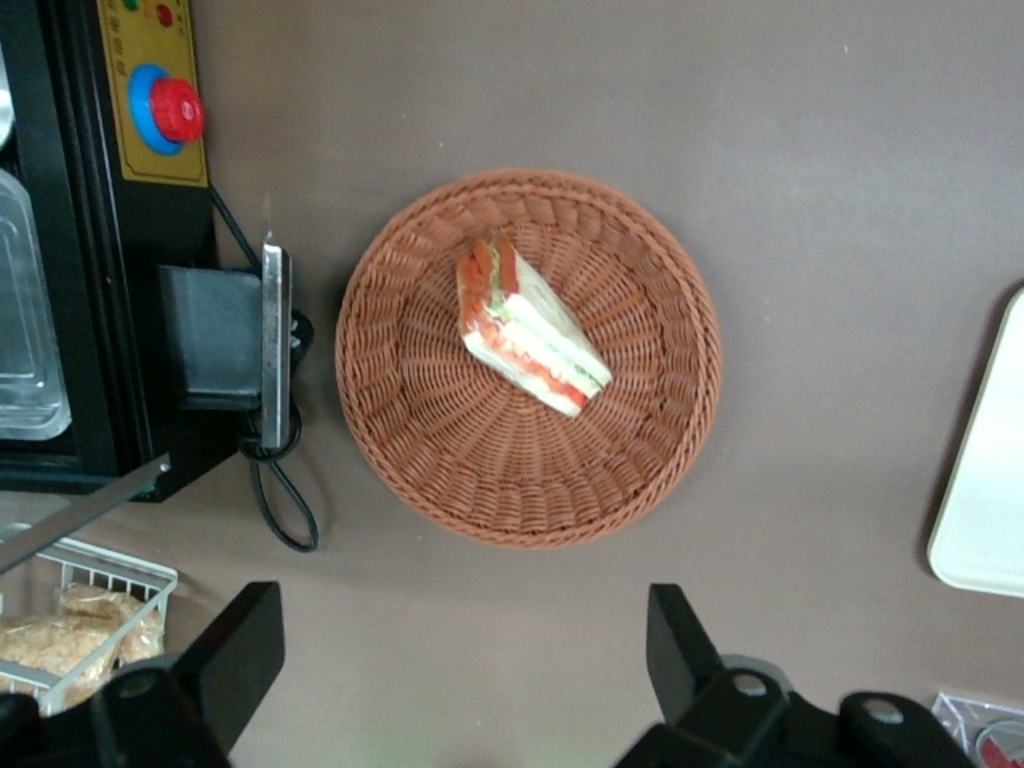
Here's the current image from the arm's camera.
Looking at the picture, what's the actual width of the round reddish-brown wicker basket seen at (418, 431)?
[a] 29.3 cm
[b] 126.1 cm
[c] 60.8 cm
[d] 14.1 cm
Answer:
[a] 29.3 cm
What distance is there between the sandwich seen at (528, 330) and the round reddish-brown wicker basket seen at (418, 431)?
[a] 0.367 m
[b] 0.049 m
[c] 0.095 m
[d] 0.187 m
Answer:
[d] 0.187 m
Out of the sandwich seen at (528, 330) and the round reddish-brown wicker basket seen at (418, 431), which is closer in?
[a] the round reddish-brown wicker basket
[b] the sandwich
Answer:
[b] the sandwich
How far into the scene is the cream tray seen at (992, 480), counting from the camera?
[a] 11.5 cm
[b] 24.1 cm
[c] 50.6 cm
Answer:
[c] 50.6 cm
